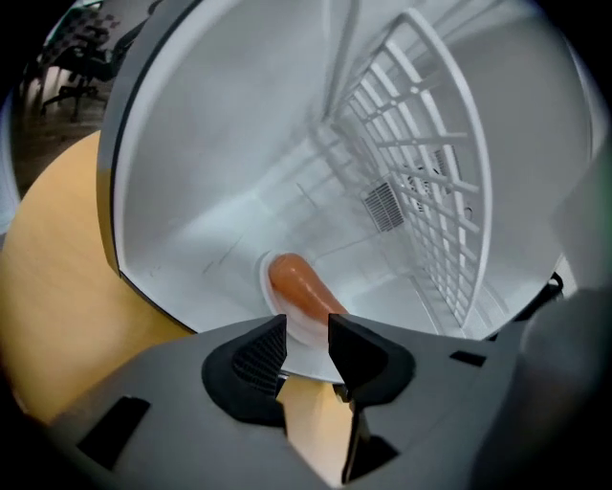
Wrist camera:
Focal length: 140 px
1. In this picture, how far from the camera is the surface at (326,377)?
16.4 centimetres.
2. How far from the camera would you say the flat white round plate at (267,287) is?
15.1 centimetres.
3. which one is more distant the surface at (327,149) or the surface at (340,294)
The surface at (340,294).
